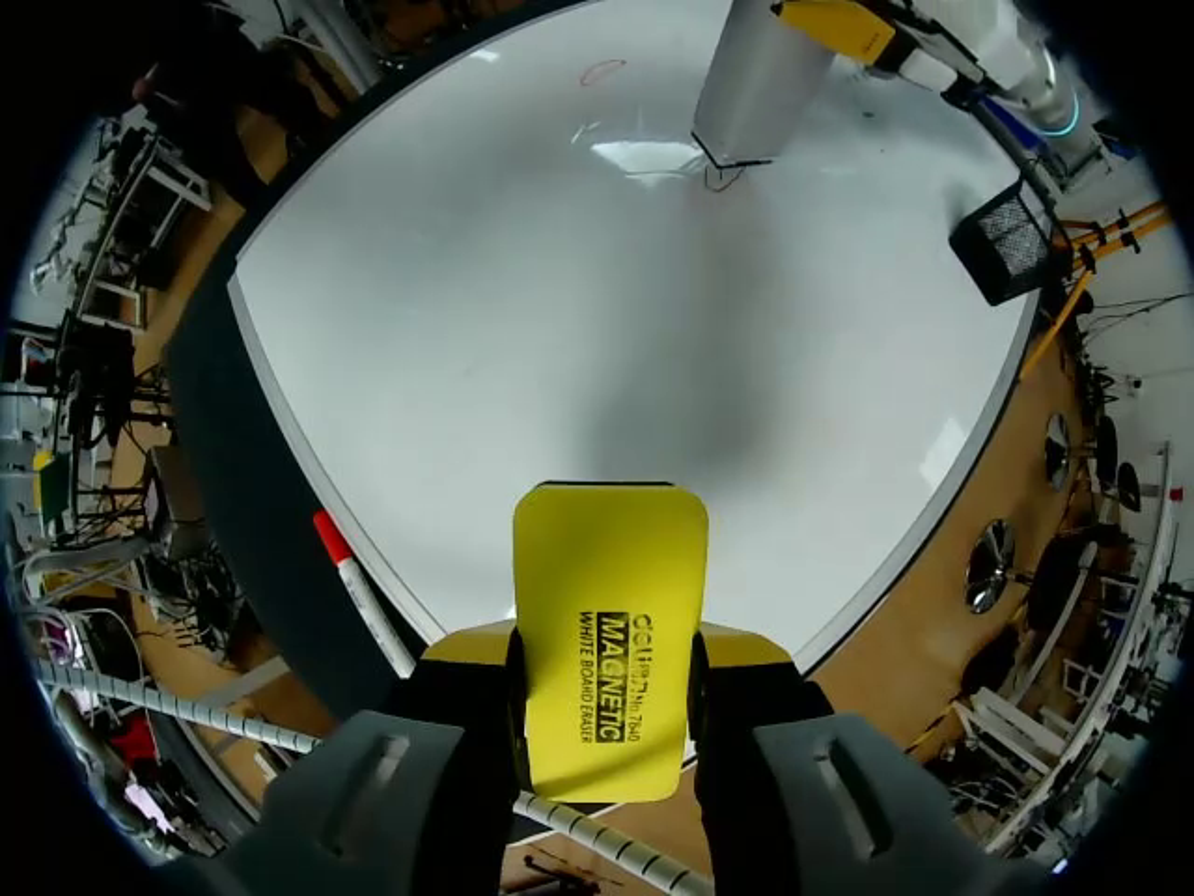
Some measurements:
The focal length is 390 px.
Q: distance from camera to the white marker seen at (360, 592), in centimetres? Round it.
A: 21 cm or so.
